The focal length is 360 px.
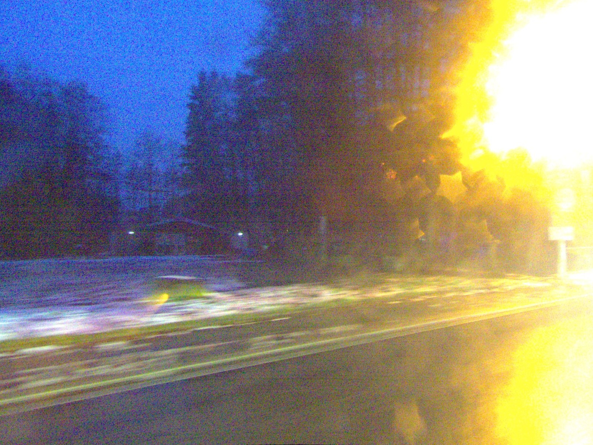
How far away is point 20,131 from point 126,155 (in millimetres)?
15050

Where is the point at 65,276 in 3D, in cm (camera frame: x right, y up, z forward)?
(-798, -180, 1255)

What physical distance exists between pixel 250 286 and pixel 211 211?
36685 mm

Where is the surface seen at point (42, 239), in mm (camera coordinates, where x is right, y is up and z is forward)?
(-26690, -1662, 38286)

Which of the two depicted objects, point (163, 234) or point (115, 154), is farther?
point (115, 154)

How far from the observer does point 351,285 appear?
889cm

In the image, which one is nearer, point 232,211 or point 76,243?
point 76,243

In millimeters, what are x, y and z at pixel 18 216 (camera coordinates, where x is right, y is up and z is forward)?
(-27099, 521, 35613)

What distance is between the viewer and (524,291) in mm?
8721

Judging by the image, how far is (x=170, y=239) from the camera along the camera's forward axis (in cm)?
3669

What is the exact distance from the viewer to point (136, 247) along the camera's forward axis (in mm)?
35695

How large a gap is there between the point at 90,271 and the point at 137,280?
468 cm

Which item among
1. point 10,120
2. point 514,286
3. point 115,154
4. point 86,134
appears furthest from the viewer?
point 115,154

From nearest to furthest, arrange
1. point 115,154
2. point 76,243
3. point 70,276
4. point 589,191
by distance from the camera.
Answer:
point 70,276 < point 589,191 < point 76,243 < point 115,154

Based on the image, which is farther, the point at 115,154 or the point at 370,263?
the point at 115,154

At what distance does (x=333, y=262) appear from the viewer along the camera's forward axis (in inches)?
749

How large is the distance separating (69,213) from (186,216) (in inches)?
547

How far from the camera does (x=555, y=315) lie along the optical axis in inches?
476

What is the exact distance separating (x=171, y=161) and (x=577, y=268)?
145ft

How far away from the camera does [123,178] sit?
49.0 meters

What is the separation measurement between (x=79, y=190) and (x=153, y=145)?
11.1 m

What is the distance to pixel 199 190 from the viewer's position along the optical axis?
44.7m

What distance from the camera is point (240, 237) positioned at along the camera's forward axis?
137ft
